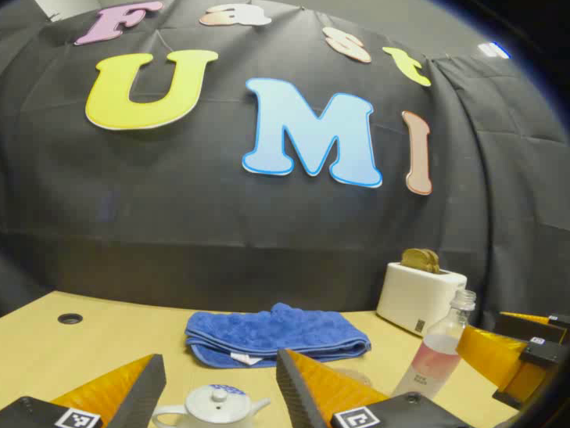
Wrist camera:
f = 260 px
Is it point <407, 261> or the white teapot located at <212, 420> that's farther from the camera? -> Point <407, 261>.
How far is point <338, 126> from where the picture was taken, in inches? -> About 24.7 in.
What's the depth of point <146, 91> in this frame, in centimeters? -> About 50.7 cm.
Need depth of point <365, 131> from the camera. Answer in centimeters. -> About 64.2 cm.
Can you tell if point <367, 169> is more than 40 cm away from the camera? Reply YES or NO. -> YES.
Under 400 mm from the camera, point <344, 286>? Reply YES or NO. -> NO.
